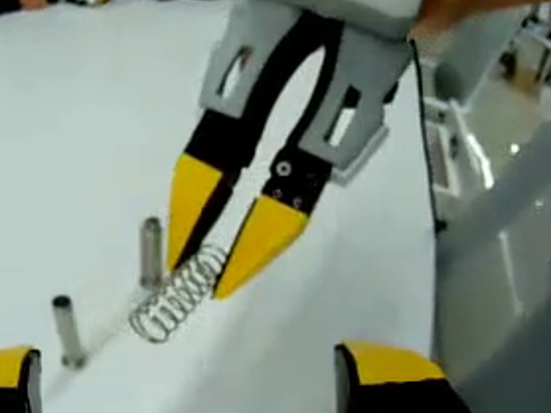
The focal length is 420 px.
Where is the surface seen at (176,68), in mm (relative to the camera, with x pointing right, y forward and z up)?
(-172, 704, 247)

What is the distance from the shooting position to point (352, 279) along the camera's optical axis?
0.34 m

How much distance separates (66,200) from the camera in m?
0.35

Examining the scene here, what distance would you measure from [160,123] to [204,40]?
487 millimetres

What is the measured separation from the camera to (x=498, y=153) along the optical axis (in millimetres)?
2474

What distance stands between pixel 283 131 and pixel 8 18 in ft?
3.13

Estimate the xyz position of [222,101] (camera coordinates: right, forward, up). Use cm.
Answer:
(-2.2, 16.9, 4.3)

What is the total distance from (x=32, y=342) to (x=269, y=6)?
9.52 inches

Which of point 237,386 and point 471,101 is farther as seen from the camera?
point 471,101

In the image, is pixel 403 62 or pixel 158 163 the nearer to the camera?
pixel 403 62

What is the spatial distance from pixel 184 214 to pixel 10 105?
47.5 cm

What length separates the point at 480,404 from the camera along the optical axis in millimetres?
256

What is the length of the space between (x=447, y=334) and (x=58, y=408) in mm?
295

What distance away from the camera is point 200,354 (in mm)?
257

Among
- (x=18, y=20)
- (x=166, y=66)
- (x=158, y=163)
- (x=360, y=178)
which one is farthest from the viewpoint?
(x=18, y=20)

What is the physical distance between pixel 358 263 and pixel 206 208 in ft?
0.73

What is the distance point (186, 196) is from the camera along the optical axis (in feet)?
0.54

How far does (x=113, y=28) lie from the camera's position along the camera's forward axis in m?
0.92

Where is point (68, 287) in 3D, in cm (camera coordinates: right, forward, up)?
(-14.6, 27.3, -6.3)

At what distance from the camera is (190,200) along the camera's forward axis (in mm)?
165

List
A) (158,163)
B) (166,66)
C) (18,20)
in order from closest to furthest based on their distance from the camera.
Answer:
(158,163) → (166,66) → (18,20)

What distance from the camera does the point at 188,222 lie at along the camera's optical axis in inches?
6.52

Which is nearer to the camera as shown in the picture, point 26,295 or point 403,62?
point 403,62
